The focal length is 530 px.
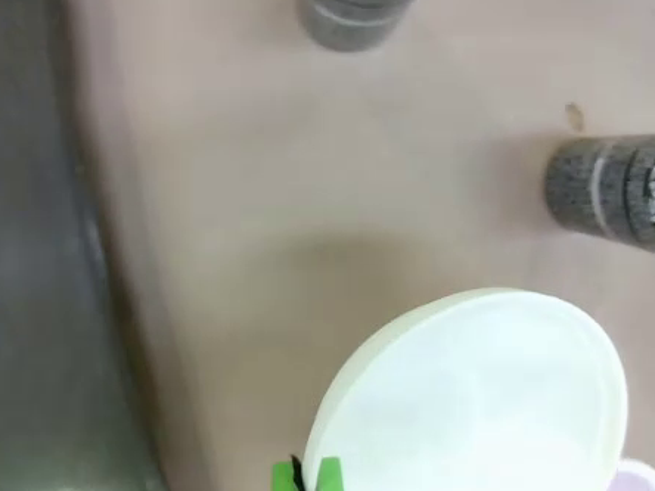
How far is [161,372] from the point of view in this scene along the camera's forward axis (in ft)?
0.891

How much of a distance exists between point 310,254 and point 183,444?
0.130m

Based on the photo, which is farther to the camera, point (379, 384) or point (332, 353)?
point (332, 353)

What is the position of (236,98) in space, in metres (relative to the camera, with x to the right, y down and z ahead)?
(-0.043, -0.073, 0.253)

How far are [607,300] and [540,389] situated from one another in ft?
0.640

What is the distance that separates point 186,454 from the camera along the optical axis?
28.2 centimetres

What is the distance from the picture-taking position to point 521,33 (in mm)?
275

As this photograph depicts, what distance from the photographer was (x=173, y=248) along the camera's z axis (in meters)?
0.261

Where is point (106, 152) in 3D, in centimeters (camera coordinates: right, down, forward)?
(-10.7, -4.7, 24.6)

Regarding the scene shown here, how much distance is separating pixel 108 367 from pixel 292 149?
151 millimetres

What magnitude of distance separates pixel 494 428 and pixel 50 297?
22.1cm

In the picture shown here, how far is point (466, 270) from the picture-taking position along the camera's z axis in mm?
295

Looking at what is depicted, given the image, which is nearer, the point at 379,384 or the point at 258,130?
the point at 379,384

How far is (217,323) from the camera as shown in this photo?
27.3 cm

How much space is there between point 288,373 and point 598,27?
0.916 ft

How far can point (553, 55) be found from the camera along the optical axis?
0.281 meters

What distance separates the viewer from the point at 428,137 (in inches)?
10.85

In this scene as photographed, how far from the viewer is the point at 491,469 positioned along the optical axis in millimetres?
170

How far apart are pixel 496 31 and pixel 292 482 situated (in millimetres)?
253

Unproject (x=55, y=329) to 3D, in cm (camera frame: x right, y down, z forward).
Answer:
(-14.4, 4.3, 25.5)

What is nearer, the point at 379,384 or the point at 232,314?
the point at 379,384
